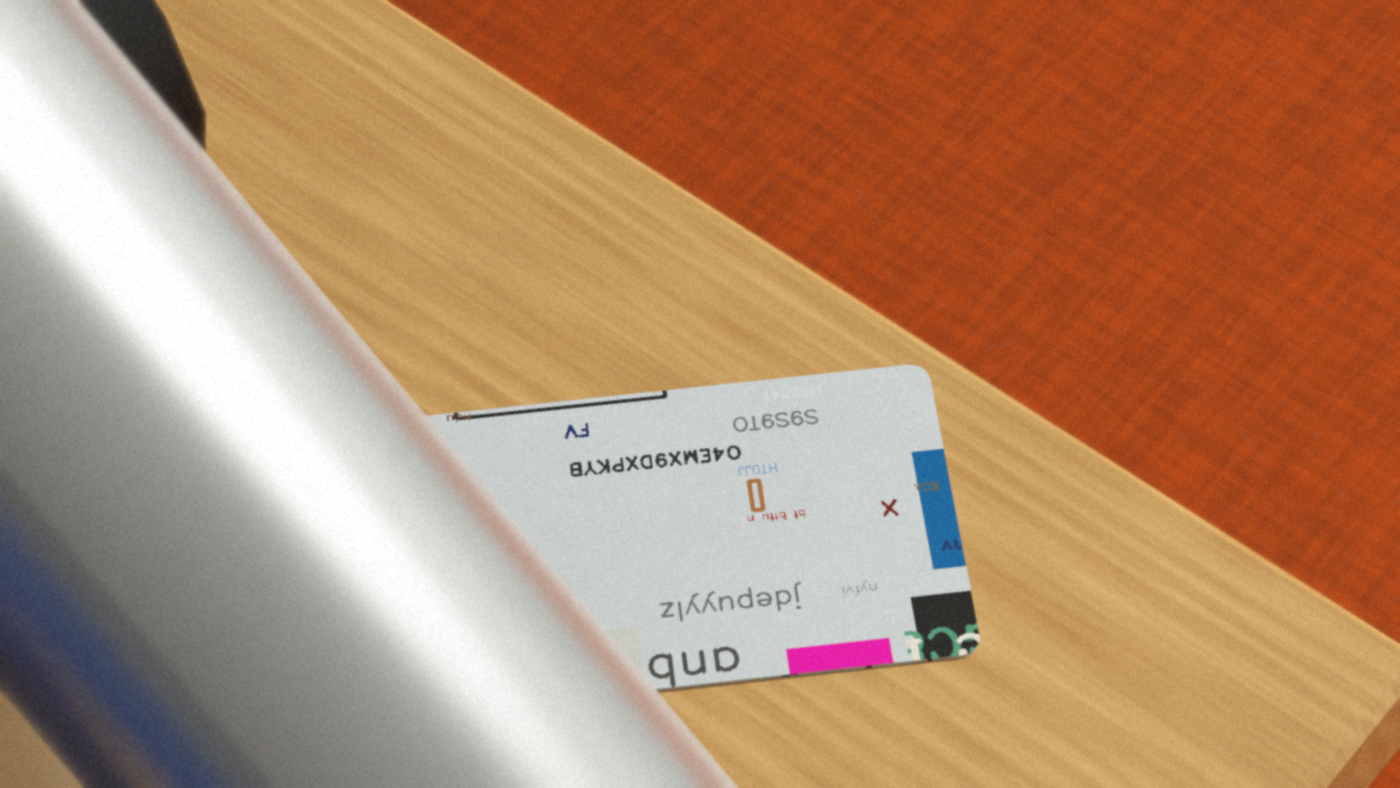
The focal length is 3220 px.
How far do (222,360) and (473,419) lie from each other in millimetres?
247

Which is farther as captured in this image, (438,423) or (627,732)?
(438,423)

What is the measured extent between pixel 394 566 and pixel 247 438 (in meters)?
0.016

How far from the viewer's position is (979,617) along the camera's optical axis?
0.488 metres

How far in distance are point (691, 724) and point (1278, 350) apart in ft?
3.718

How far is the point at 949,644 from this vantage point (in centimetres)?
48.4

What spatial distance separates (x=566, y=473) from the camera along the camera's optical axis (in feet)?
1.652

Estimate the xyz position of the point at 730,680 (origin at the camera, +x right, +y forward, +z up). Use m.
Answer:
(0.005, 0.481, -0.043)

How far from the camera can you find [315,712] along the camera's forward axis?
0.853 feet

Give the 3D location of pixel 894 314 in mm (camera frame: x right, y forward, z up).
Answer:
(96, 1590, 39)

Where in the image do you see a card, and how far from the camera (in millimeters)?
[742,521], 498 millimeters

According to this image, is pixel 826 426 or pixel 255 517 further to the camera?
pixel 826 426

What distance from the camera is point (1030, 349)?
1576 millimetres

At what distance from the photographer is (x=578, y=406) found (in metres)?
0.511

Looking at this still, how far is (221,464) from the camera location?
260 mm

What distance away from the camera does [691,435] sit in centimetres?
50.7

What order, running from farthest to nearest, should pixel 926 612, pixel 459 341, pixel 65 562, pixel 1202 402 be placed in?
1. pixel 1202 402
2. pixel 459 341
3. pixel 926 612
4. pixel 65 562
